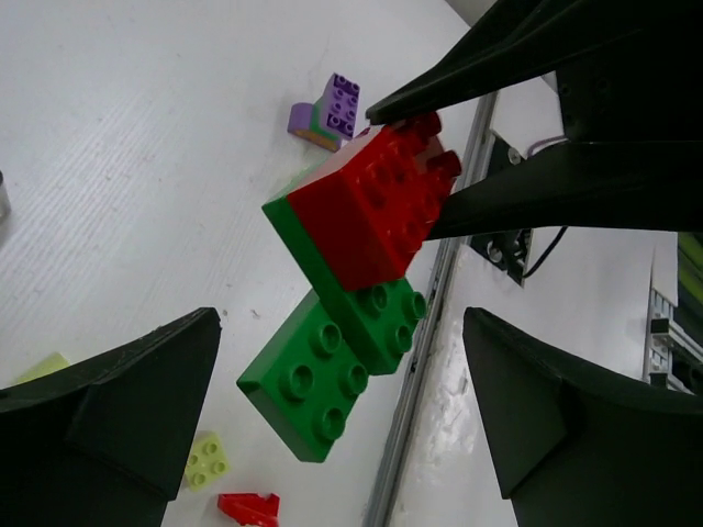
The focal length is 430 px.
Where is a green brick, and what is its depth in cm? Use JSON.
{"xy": [303, 383], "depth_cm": 11.3}
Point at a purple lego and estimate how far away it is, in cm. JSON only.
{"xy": [337, 104], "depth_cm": 41.2}
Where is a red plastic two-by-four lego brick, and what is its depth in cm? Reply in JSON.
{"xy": [367, 208], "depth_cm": 10.5}
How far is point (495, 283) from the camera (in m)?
0.583
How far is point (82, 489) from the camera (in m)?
0.077
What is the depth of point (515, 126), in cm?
67.6
